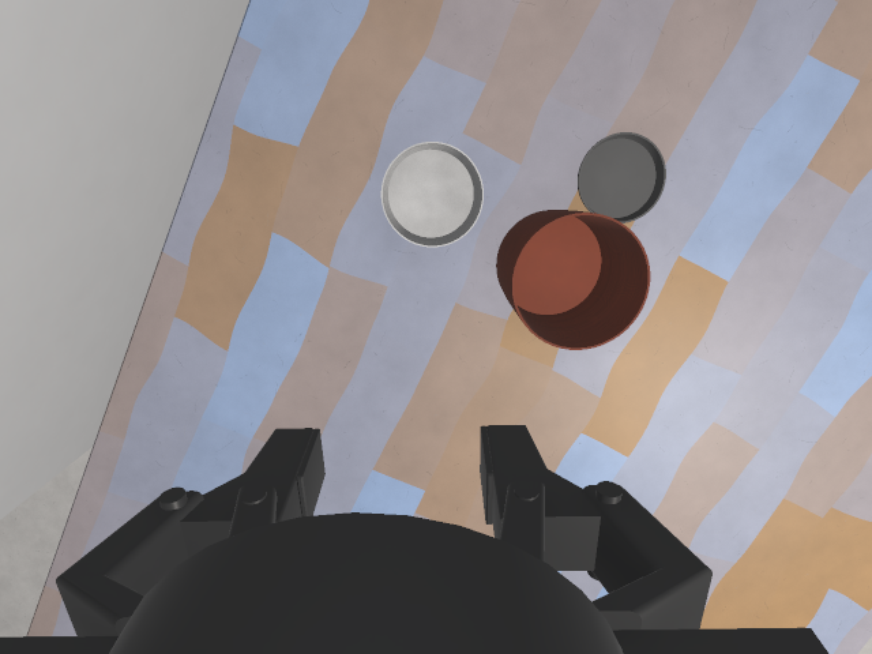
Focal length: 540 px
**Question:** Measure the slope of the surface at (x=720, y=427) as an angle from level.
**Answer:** about 0°

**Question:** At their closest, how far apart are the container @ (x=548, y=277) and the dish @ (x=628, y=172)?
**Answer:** about 0.6 cm

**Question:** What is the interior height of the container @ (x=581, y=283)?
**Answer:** about 10.3 cm

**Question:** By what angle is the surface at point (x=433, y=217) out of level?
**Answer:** about 0°

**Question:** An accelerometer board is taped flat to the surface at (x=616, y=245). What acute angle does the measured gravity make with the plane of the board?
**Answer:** about 1°

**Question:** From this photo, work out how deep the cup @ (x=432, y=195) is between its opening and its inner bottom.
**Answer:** about 6.5 cm

